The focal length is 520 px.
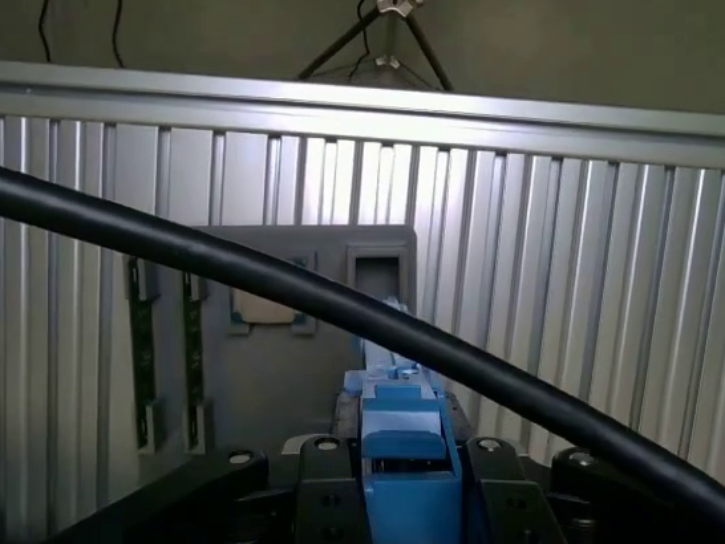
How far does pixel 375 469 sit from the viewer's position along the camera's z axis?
0.107 meters

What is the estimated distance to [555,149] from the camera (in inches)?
14.44

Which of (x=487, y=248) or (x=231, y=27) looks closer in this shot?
(x=487, y=248)

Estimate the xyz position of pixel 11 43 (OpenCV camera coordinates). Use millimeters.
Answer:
(-802, -524, 1170)

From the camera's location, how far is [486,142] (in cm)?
36.6

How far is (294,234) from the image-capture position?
364 millimetres

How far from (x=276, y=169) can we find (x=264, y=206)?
2.8 cm

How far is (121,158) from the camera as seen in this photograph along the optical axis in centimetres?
36.5

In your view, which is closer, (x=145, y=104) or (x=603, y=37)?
(x=145, y=104)

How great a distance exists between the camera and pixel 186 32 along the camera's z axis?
1.176 m

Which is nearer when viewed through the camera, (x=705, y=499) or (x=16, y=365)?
(x=705, y=499)

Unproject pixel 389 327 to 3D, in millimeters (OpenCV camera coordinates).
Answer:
(4, 9, 82)

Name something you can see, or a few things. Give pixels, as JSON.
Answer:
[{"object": "thick black cable", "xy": [329, 301]}]

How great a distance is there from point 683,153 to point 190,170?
347 millimetres

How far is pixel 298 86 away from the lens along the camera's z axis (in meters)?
0.361

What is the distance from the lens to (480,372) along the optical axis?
0.083m

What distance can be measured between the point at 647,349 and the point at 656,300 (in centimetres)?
3.7

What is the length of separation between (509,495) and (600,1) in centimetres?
139.3
